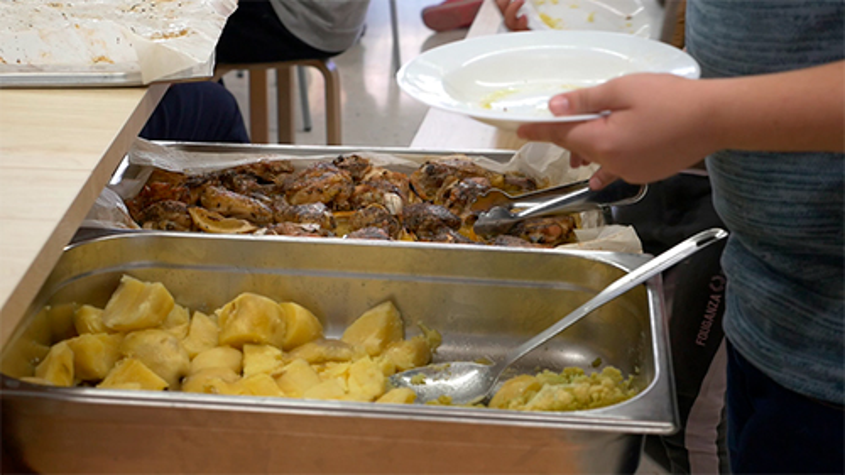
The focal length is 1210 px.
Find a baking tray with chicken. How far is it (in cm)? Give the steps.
Pixel: (337, 191)
Edge pixels: (114, 186), (600, 217)
Size in the image = √((600 − 114)² + (217 − 186)²) = 487 px
Physical size ≈ 48.5 cm
Depth = focal length × physical size / size in the image = 1210 × 48.5 / 487 = 120.5 cm
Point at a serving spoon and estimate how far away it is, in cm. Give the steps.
Pixel: (489, 374)
Edge pixels: (418, 401), (725, 232)
Size in the image = √((725 − 418)² + (401 − 232)²) = 350 px
Physical size ≈ 28.3 cm
Depth = focal length × physical size / size in the image = 1210 × 28.3 / 350 = 97.8 cm
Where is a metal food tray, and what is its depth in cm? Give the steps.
Pixel: (306, 151)
Edge pixels: (124, 161), (610, 212)
Size in the image = √((610 − 124)² + (212 − 161)²) = 489 px
Physical size ≈ 49.2 cm
Depth = focal length × physical size / size in the image = 1210 × 49.2 / 489 = 121.7 cm
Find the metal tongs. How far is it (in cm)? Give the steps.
Pixel: (548, 203)
Edge pixels: (470, 208), (646, 188)
Size in the image = √((646 − 470)² + (208 − 188)²) = 177 px
Physical size ≈ 17.2 cm
Depth = focal length × physical size / size in the image = 1210 × 17.2 / 177 = 117.6 cm
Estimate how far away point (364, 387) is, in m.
0.938
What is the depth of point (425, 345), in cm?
101.4
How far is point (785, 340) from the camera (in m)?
0.915
